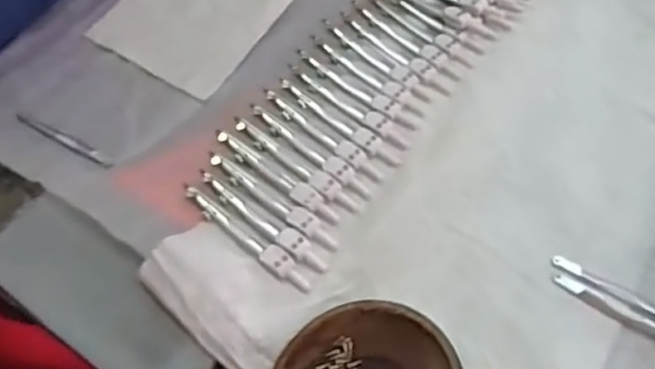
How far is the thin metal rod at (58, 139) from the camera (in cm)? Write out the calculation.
Endpoints: (16, 115), (113, 164)
Actual span ≈ 8.7 cm
Apparent span = √((113 − 16)² + (164 − 115)²) = 109 px
Focal length ≈ 620 px
Distance = focal length × actual span / apparent span = 620 × 8.7 / 109 = 49.5 cm
